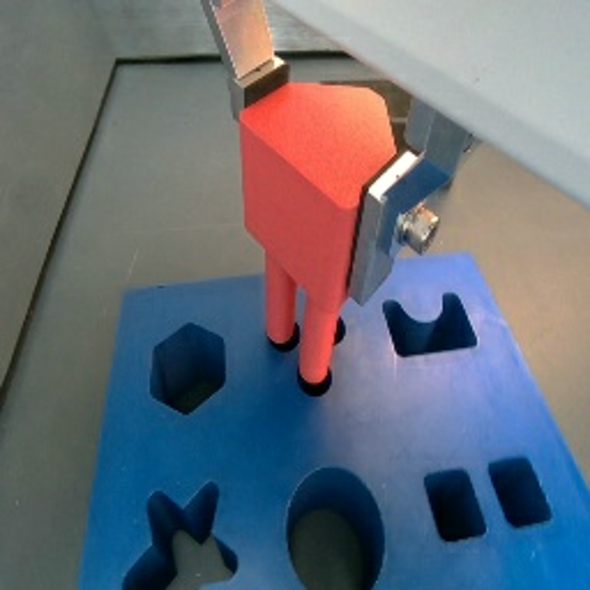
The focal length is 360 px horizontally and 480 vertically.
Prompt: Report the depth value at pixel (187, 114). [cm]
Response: Roughly 41.8 centimeters from the viewpoint.

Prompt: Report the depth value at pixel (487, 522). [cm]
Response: Somewhere near 16.0 centimeters.

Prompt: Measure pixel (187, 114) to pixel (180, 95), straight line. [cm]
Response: About 3.5 centimeters.

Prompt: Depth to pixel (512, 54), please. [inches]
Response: About 2.4 inches.

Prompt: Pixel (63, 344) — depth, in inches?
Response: About 10.2 inches.

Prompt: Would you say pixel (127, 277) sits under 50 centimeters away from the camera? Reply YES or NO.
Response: YES

